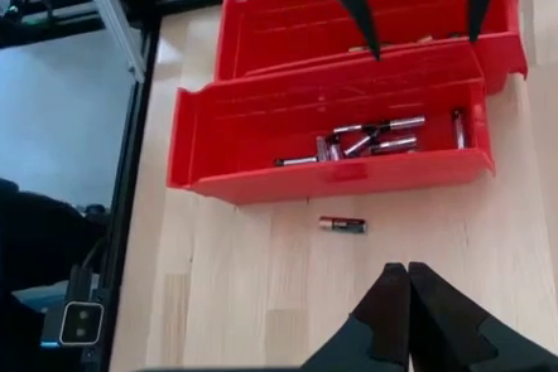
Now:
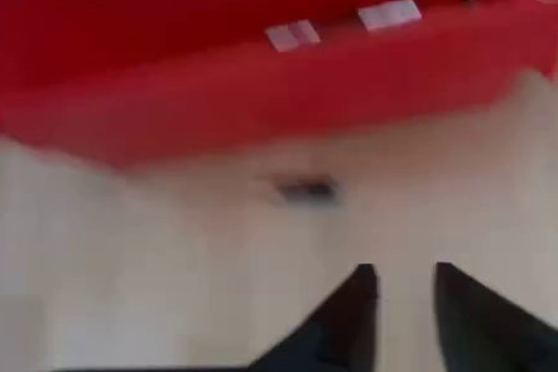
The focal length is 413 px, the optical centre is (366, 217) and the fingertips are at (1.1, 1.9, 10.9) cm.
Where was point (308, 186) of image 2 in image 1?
[351, 223]
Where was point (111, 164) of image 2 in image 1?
[235, 203]
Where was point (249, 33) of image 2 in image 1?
[324, 130]
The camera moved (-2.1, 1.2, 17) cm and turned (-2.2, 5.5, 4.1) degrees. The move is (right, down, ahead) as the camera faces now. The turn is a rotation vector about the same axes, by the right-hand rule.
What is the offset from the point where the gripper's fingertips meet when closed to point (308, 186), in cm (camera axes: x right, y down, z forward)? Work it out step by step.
Match in image 1: (351, 223)
Lens distortion: small
With the camera's turn undone = (351, 223) rotated by (2.2, -5.5, -4.1) degrees = (311, 210)
Disparity in y = 210 - 186 = 24 px
Pixels from centre = 210 - 217 = -7 px
Depth = (focal length × move down - pixels from centre × move ahead) / disparity = (413 × 1.2 - (-7) × 17) / 24 = (495.6 - (-119)) / 24 = 614.6 / 24 = 25.6 cm
Right of the camera = (x - centre x) × depth / focal length = (308 - 366) × 25.6 / 413 = -3.6 cm
Down from the camera = (y - centre y) × depth / focal length = (186 - 217) × 25.6 / 413 = -1.9 cm
From the fingertips = (right, down, depth) - fingertips = (-3.6, -1.9, 25.6) - (1.1, 1.9, 10.9) = (-4.7, -3.8, 14.7) cm
Is that point where the fingertips would close? no
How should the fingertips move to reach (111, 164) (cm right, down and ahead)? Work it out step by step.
Match in image 1: (235, 203)
Lens distortion: small
With the camera's turn undone = (235, 203) rotated by (2.2, -5.5, -4.1) degrees = (188, 198)
Disparity in x = 188 - 111 = 77 px
Pixels from centre = 188 - 366 = -178 px
Depth = (focal length × move right - pixels from centre × move ahead) / disparity = (413 × (-2.1) - (-178) × 17) / 77 = (-867.3 - (-3026)) / 77 = 2158.7 / 77 = 28.0 cm
Right of the camera = (x - centre x) × depth / focal length = (111 - 366) × 28.0 / 413 = -17.3 cm
Down from the camera = (y - centre y) × depth / focal length = (164 - 217) × 28.0 / 413 = -3.6 cm
From the fingertips = (right, down, depth) - fingertips = (-17.3, -3.6, 28.0) - (1.1, 1.9, 10.9) = (-18.4, -5.5, 17.1) cm
Is that point where the fingertips would close? no
